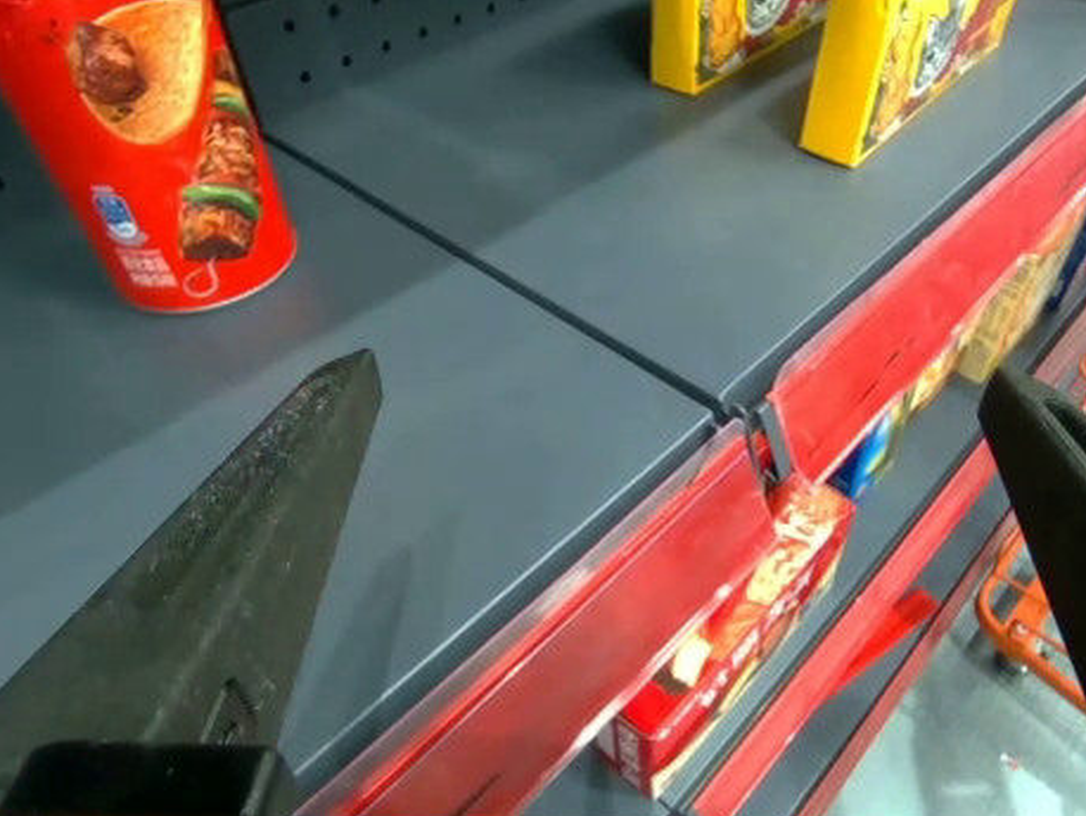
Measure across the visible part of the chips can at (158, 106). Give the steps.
Physical size ≈ 6.9 cm
Edges: (50, 172), (233, 62)
Size in the image = √((233 - 50)² + (172 - 62)²) = 214 px
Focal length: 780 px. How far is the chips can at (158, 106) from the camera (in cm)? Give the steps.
Depth = focal length × physical size / size in the image = 780 × 6.9 / 214 = 25.1 cm
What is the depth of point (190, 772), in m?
0.067
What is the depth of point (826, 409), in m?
0.274
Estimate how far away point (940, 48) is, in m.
0.359
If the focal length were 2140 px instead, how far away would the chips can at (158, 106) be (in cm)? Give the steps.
Depth = focal length × physical size / size in the image = 2140 × 6.9 / 214 = 69.0 cm
